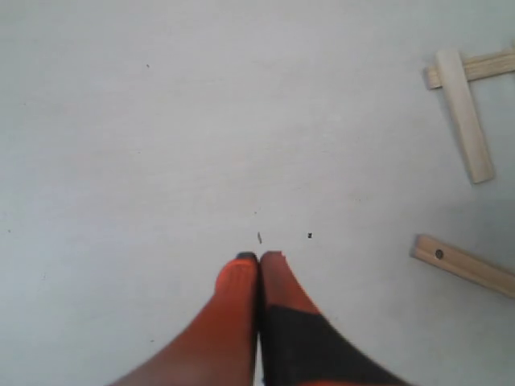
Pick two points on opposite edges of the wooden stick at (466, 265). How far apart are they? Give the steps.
Physical span ≈ 1.8 cm
Opposite edges: (462, 276), (471, 255)
Span in the image = √((471 − 462)² + (276 − 255)²) = 23 px
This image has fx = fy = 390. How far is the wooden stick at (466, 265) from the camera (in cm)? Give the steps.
Distance = focal length × physical span / span in the image = 390 × 1.8 / 23 = 30.5 cm
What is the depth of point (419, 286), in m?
0.31
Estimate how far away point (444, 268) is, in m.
0.31
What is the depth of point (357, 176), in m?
0.31
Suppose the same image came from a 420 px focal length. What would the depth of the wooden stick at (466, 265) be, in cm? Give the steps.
Distance = focal length × physical span / span in the image = 420 × 1.8 / 23 = 32.9 cm
